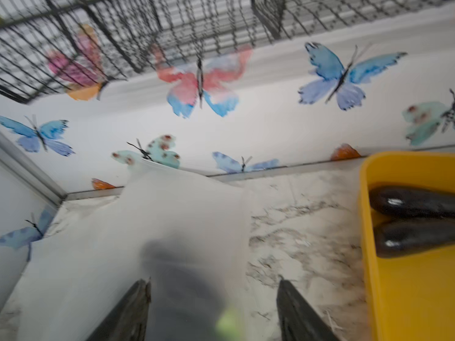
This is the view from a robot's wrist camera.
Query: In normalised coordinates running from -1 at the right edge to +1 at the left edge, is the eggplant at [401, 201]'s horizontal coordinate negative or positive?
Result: Negative
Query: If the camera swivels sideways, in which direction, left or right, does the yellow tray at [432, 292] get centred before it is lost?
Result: Right
